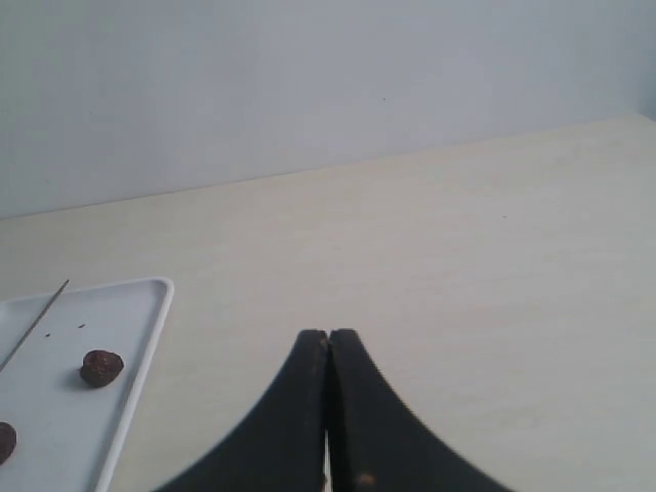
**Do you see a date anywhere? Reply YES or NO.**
YES

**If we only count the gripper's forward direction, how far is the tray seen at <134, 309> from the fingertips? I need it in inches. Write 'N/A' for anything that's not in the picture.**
~12.3 in

